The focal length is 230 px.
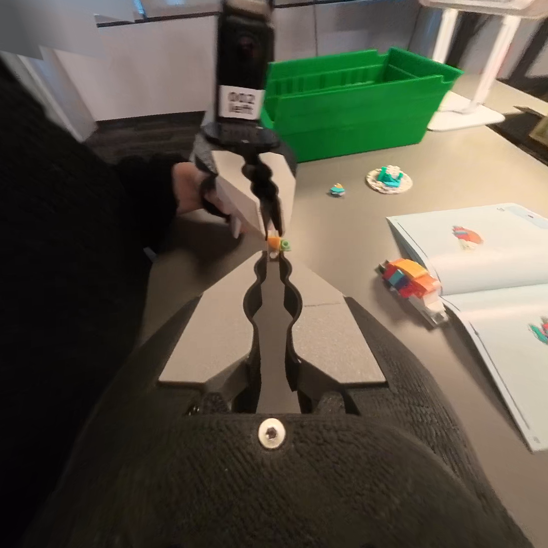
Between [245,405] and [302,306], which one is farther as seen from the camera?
[245,405]

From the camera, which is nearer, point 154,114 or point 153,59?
point 153,59

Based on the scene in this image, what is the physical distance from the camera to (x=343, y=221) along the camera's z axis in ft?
1.020

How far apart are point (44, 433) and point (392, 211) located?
1.287 ft

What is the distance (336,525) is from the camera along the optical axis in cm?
3.8

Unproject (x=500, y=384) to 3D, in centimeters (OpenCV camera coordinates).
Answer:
(17.3, 8.4, 17.5)

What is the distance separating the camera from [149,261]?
287 millimetres

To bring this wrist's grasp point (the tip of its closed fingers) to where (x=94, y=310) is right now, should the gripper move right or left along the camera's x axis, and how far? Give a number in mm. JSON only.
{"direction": "left", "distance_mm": 133}

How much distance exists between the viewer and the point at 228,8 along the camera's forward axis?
16.3 centimetres

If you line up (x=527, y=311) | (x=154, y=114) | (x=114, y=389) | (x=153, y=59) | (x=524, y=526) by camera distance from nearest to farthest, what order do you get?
(x=114, y=389) → (x=524, y=526) → (x=527, y=311) → (x=153, y=59) → (x=154, y=114)

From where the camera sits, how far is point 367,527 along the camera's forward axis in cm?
3.8

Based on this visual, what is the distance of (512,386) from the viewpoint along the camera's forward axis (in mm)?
175

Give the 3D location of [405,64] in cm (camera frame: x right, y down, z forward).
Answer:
(24.7, -39.4, 43.2)

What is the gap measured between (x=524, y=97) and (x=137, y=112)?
3.210m

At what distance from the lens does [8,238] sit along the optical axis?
124mm

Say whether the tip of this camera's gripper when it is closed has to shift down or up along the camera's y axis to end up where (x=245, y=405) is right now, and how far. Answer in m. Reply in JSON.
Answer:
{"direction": "down", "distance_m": 0.119}

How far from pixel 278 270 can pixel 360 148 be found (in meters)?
0.299

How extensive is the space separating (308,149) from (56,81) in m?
3.176

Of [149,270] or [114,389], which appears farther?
[149,270]

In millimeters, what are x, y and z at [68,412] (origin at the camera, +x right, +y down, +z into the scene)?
(-136, 92, 152)

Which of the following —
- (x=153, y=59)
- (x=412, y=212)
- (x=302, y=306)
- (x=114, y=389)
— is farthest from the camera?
(x=153, y=59)

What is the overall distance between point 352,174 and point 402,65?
27.3cm

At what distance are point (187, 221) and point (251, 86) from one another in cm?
18.9

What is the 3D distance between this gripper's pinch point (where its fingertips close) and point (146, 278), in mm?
189

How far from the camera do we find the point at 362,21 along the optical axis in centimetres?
208.7

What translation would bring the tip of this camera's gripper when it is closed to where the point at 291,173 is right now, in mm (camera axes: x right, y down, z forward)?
(15, -71, 40)

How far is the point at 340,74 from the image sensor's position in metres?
0.475
